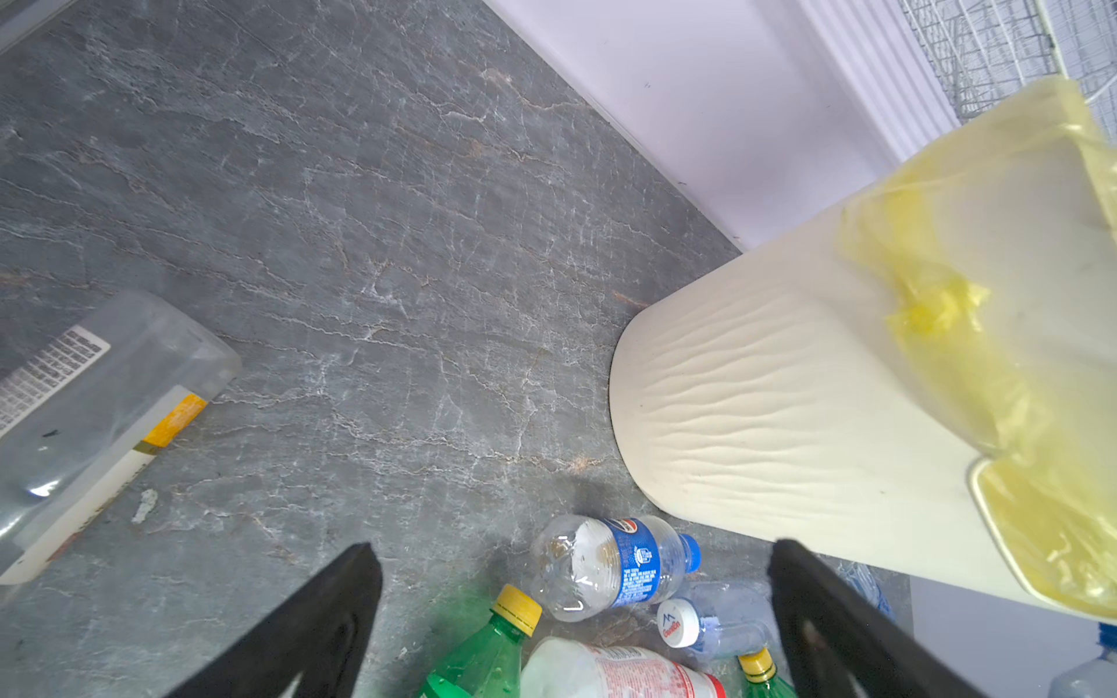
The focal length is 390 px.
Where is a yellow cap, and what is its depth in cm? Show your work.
Pixel: (513, 606)
Edge pixels: (498, 595), (537, 622)
Size in the image = sqrt((537 - 498)^2 + (622 - 595)^2) = 47 px
Physical size ≈ 3.0 cm
Distance from the camera = focal length * physical size / size in the image = 390 * 3.0 / 47 = 24.9 cm
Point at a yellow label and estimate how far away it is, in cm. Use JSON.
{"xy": [188, 410], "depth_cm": 19.2}
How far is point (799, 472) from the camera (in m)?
0.23
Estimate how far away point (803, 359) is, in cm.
22.0
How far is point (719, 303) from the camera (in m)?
0.29
